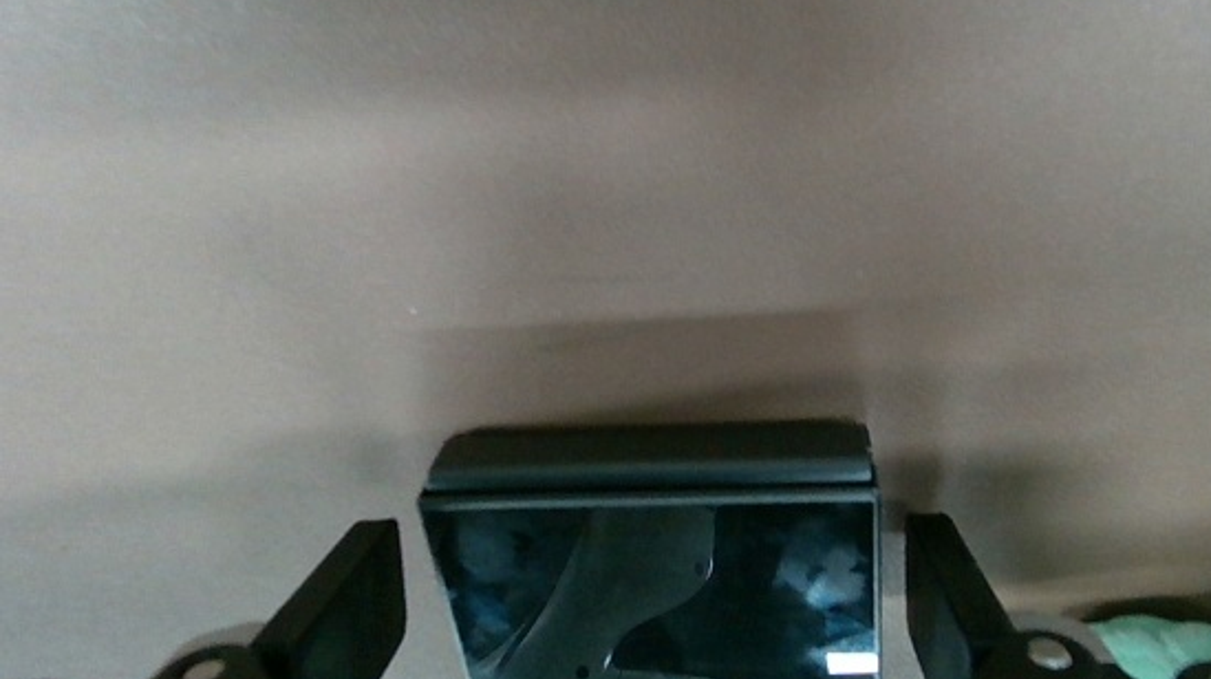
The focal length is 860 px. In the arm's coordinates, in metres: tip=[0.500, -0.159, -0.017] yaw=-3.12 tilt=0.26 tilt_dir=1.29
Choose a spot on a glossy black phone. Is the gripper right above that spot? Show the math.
Glossy black phone: pixel (519, 605)
Spot straight below the gripper: (655, 532)
Error right in the image: about -0.019 m
Error up in the image: about 0.006 m (measured parallel to the ground, though from here the point appears below the landing spot)
Image right, in the arm's axes = (cos(yaw), sin(yaw)) = (cos(-3.12), sin(-3.12)) = (-1.000, -0.022)
Image up, in the arm's axes = (-sin(yaw), cos(yaw)) = (0.022, -1.000)
Move = error right * image right + error up * image up = -0.019 * (-1.000, -0.022) + 0.006 * (0.022, -1.000) = (0.019, -0.006) m
New position = tip + move = (0.500, -0.159) + (0.019, -0.006) = (0.519, -0.165) m
Distance to move = sqrt(0.019^2 + (-0.006)^2) = 0.01992 m
Lined up (within 0.02 m)? 0.01992 < 0.02, so yes
